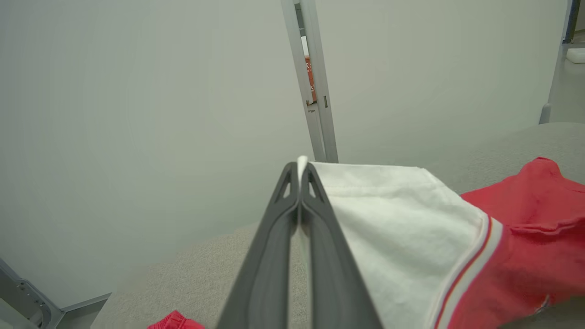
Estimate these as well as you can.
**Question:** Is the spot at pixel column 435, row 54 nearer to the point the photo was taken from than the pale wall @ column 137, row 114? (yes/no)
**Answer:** no

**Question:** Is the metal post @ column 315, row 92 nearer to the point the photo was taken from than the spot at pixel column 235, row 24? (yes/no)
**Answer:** no

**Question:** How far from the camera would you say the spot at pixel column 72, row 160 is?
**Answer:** Depth: 55.2 centimetres.

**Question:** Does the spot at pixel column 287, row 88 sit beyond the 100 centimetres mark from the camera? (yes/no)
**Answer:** no

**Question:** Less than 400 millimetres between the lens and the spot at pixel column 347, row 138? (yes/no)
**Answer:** no

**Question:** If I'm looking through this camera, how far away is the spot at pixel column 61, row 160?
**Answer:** Around 54.6 centimetres.

